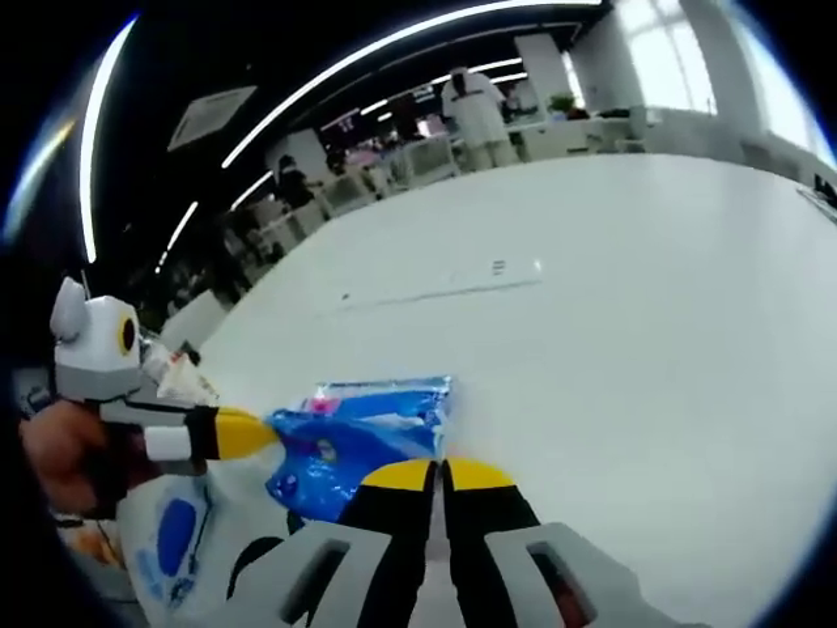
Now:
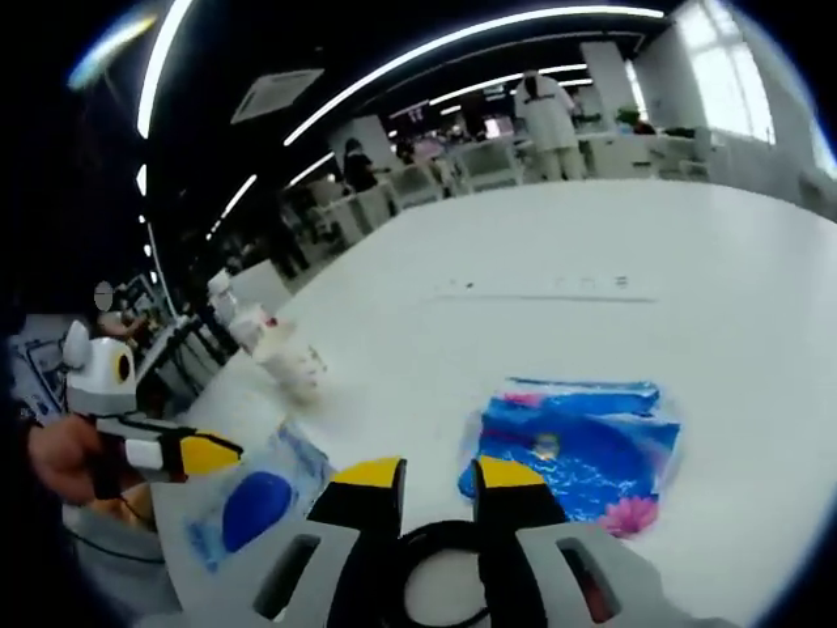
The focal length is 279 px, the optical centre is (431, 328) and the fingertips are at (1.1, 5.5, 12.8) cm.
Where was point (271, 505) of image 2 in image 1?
[185, 530]
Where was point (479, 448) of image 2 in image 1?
[286, 458]
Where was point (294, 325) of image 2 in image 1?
[200, 358]
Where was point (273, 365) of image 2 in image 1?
[169, 399]
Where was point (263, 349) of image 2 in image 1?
[165, 384]
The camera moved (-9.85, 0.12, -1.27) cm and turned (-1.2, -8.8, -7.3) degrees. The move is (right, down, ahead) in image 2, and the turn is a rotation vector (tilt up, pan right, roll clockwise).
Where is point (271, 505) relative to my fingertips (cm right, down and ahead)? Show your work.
Same point in image 1: (185, 530)
Lens distortion: too large to triangulate
Depth: about 18.5 cm
Right of the camera: about -14.6 cm
Down from the camera: about 16.2 cm
Offset = (right, down, depth) - fingertips = (-14.6, 16.2, 18.5) - (1.1, 5.5, 12.8) = (-15.7, 10.7, 5.7) cm
Between the fingers? no
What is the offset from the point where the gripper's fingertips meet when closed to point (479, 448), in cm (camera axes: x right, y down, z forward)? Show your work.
Same point in image 1: (286, 458)
Lens distortion: too large to triangulate
Depth: about 17.1 cm
Right of the camera: about 3.2 cm
Down from the camera: about 7.9 cm
Offset = (right, down, depth) - fingertips = (3.2, 7.9, 17.1) - (1.1, 5.5, 12.8) = (2.1, 2.4, 4.3) cm
Between the fingers? no
